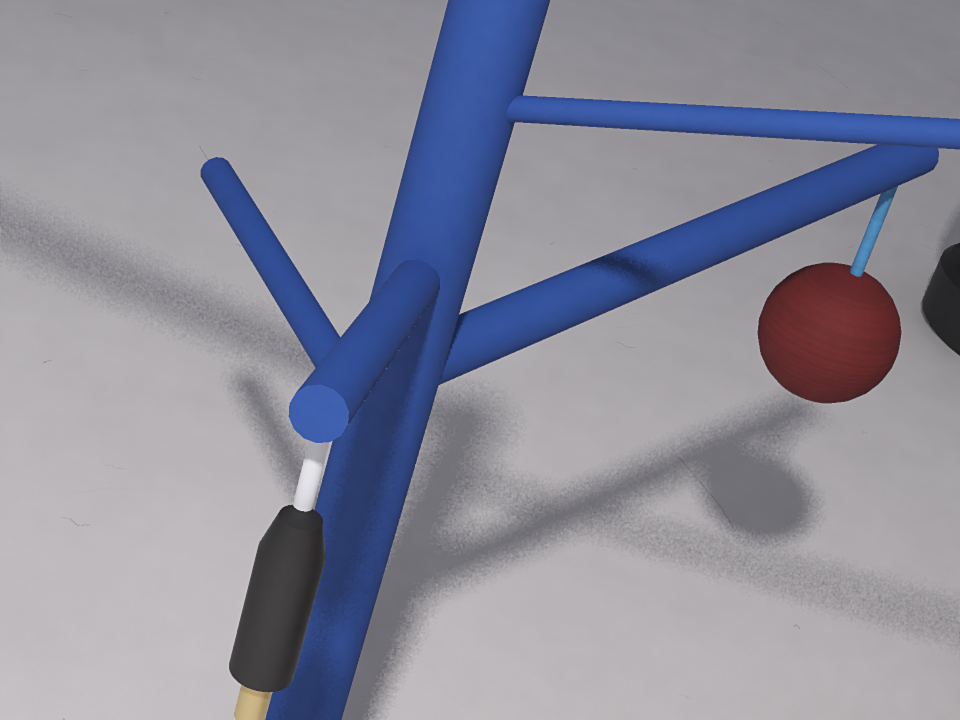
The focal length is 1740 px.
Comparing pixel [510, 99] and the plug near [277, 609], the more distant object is pixel [510, 99].
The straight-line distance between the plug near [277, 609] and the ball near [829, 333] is 234 mm.
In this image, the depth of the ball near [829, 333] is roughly 472 mm.
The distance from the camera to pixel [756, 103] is 1215 mm.
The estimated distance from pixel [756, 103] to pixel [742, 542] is 597 mm.
